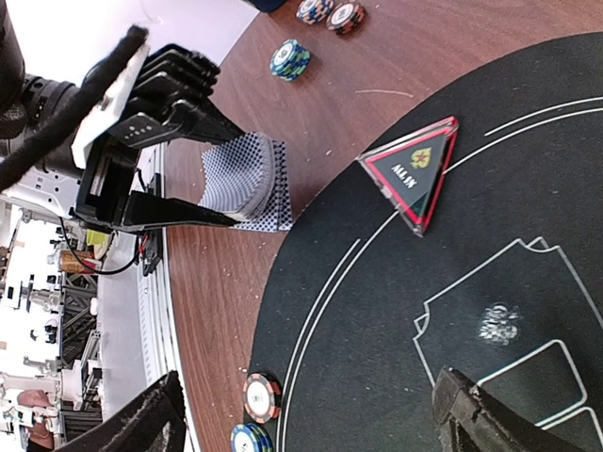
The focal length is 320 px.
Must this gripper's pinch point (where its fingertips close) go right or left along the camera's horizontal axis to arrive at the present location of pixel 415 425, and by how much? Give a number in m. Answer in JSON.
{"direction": "right", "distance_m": 0.055}

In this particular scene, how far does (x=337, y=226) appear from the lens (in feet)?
0.698

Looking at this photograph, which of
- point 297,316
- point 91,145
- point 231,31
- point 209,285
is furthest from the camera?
point 231,31

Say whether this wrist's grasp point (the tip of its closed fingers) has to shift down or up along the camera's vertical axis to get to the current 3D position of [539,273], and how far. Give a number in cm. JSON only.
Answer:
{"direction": "up", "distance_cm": 3.2}

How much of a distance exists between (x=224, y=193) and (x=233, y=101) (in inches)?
9.49

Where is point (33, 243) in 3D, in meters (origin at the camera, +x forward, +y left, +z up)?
(2.517, 2.882, -0.215)

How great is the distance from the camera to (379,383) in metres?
0.161

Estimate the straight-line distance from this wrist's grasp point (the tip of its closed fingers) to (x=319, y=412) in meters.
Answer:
0.113

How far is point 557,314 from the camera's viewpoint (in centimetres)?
10.6

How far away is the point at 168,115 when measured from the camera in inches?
3.99

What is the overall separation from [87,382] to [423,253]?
3.157 feet

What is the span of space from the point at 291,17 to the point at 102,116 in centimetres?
34.3

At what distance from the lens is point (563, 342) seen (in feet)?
0.330

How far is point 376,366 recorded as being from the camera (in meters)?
0.165

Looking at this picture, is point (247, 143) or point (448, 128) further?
point (247, 143)

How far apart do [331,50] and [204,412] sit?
0.382 m

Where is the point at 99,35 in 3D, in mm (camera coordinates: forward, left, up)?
(423, 373, 339)

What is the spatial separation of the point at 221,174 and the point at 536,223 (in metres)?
0.198

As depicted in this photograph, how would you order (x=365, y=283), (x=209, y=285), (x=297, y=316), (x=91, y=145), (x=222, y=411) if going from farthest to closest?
(x=209, y=285), (x=222, y=411), (x=297, y=316), (x=365, y=283), (x=91, y=145)

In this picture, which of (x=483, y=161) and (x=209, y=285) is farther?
(x=209, y=285)

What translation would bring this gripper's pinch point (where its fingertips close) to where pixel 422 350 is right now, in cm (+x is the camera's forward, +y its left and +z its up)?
(5.7, -5.8, -1.2)

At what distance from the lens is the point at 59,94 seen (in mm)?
133

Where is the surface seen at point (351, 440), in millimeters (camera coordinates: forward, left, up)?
(161, -27, -131)

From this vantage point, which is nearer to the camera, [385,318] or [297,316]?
[385,318]

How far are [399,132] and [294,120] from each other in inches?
4.75

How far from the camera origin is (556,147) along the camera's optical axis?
0.121 m

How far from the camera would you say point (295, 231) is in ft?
0.796
